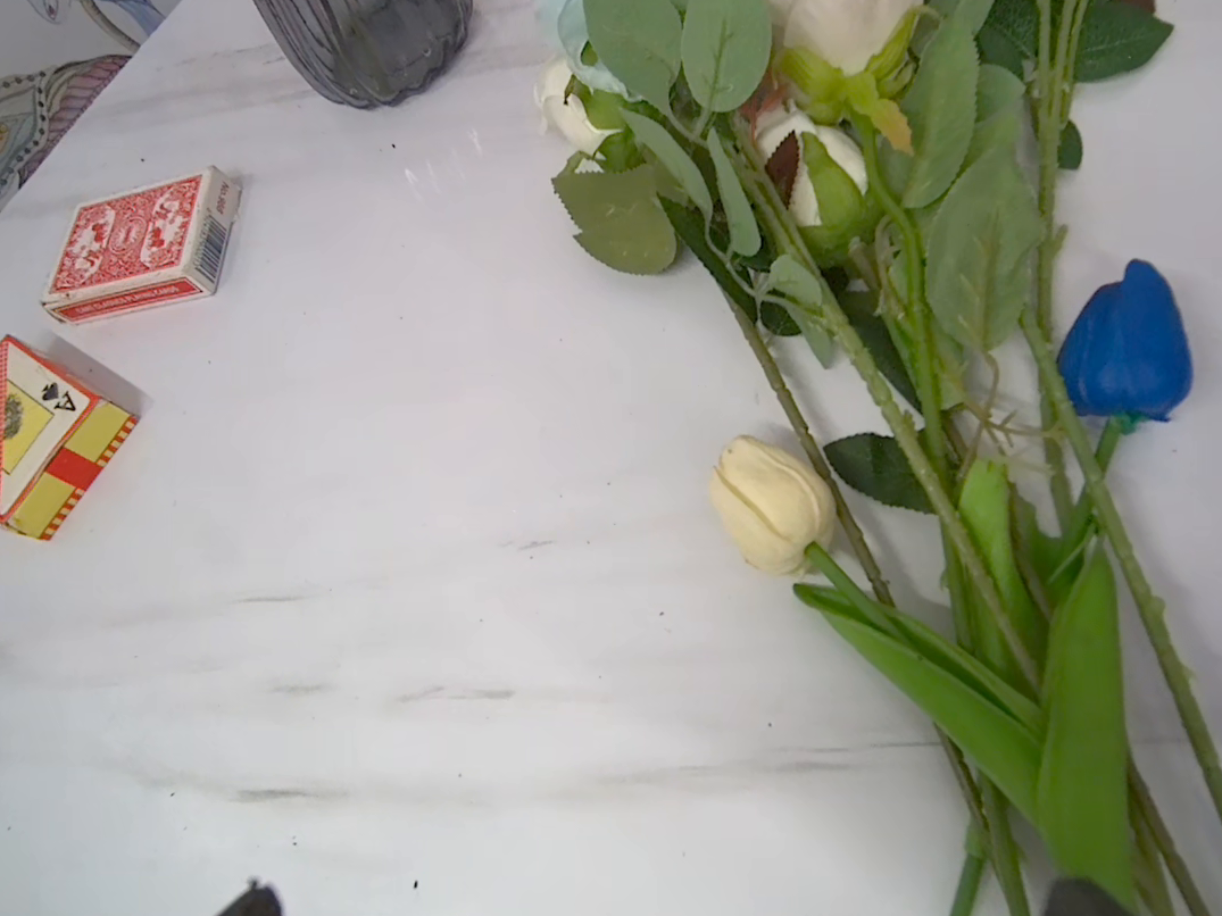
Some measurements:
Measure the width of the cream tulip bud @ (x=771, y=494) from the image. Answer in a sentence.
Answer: The span of the cream tulip bud @ (x=771, y=494) from edge to edge is 40 mm.
